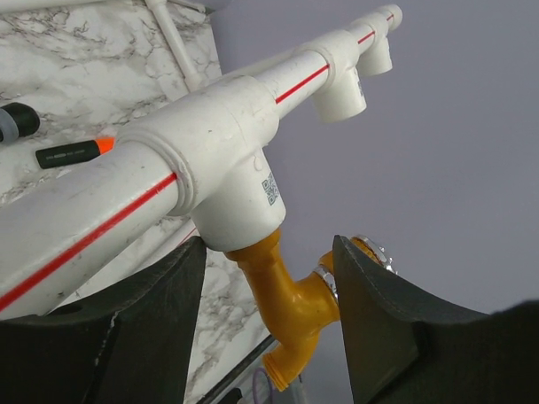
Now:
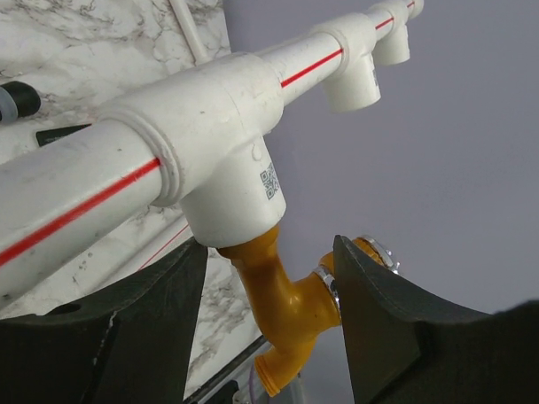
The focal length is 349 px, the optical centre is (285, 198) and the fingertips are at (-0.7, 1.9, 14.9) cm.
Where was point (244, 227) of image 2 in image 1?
[250, 231]
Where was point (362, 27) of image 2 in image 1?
[345, 42]
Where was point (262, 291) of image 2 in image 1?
[267, 290]
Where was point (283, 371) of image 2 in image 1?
[289, 366]
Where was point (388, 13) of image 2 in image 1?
[369, 27]
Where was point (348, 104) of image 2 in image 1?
[336, 115]
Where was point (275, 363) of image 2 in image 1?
[282, 358]
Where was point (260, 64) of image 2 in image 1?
[255, 84]
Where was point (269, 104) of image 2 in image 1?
[266, 119]
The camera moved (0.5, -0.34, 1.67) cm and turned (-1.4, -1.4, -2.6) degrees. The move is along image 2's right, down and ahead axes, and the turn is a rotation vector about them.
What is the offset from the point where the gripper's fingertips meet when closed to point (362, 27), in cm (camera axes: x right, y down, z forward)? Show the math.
Match in image 1: (345, 42)
Lens distortion: small
Without the rotation = (345, 42) rotated by (1.4, 1.4, 2.6) degrees = (362, 34)
Shift in y = 34 - 27 = 7 px, too small to triangulate
Depth ~ 22.6 cm
Right of the camera = (x - centre x) * depth / focal length = (362 - 285) * 22.6 / 349 = 5.0 cm
Down from the camera = (y - centre y) * depth / focal length = (27 - 198) * 22.6 / 349 = -11.1 cm
Offset = (right, down, depth) - fingertips = (5.0, -11.1, 22.6) - (-0.7, 1.9, 14.9) = (5.7, -13.0, 7.7) cm
Between the fingers? no
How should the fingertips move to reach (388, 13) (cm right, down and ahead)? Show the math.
Match in image 1: (369, 27)
Lens distortion: small
Without the rotation = (369, 27) rotated by (1.4, 1.4, 2.6) degrees = (387, 19)
Shift in y = 19 - 13 = 6 px, too small to triangulate
Depth ~ 30.6 cm
Right of the camera ~ 9.1 cm
Down from the camera ~ -16.4 cm
Offset = (right, down, depth) - fingertips = (9.1, -16.4, 30.6) - (-0.7, 1.9, 14.9) = (9.8, -18.3, 15.7) cm
Between the fingers? no
